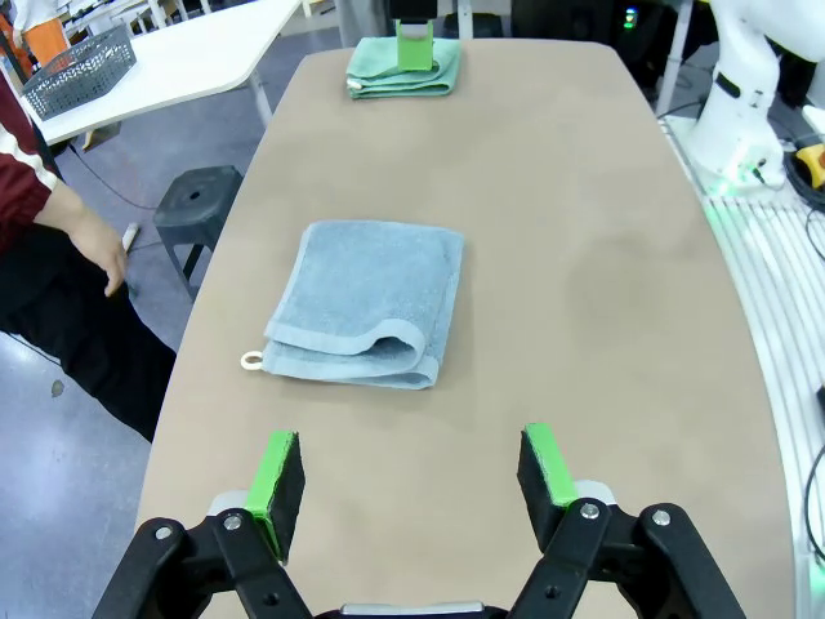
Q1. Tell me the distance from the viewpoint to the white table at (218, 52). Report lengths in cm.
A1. That's 92.0 centimetres.

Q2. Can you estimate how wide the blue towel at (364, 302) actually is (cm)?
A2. About 16.9 centimetres.

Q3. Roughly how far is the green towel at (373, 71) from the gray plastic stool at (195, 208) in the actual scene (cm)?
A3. About 86.1 centimetres apart.

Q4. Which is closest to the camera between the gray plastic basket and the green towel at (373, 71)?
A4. The nearer one is the green towel.

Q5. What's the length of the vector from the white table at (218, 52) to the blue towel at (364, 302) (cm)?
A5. Roughly 87.5 centimetres in a straight line.

